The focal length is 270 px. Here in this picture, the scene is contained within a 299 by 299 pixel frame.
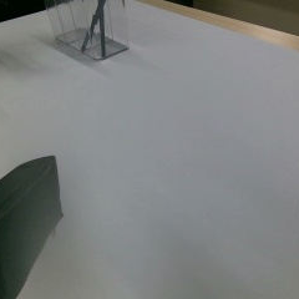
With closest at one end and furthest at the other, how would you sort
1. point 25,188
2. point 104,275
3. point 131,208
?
1. point 25,188
2. point 104,275
3. point 131,208

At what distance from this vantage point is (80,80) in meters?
0.34

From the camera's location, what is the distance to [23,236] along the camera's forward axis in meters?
0.07

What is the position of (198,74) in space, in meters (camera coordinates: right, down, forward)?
(0.061, -0.093, 0.332)

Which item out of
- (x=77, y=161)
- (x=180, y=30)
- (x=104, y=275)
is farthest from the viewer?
(x=180, y=30)

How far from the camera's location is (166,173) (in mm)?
221

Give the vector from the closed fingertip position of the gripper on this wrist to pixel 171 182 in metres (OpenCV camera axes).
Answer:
(0.005, 0.018, 0.103)

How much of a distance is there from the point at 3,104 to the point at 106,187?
0.595 feet

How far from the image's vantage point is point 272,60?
34.6 centimetres

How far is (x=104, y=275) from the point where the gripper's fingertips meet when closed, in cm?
9.7

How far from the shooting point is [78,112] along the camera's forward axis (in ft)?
0.95

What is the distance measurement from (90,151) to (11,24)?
397 millimetres

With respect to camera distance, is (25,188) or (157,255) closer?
(25,188)

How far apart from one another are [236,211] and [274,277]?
48 mm

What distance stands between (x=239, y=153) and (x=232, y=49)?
0.678 ft

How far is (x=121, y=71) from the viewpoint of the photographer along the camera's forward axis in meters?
0.35

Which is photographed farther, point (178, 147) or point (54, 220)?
point (178, 147)

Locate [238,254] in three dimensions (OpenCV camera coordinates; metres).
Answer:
(0.057, 0.067, 0.169)

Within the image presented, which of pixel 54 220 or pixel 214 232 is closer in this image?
pixel 54 220

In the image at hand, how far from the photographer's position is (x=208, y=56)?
14.29 inches

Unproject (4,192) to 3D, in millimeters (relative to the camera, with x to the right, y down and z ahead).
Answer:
(-37, 11, 69)

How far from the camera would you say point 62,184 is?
220 mm

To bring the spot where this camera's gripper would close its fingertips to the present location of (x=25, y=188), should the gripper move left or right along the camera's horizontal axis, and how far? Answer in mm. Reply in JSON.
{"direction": "left", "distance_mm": 45}

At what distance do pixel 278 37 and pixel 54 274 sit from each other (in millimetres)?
468

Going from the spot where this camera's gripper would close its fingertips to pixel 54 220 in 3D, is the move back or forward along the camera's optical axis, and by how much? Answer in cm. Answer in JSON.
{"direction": "back", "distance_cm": 2.5}

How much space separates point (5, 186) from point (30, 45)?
41.7 centimetres

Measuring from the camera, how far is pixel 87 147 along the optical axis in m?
0.25
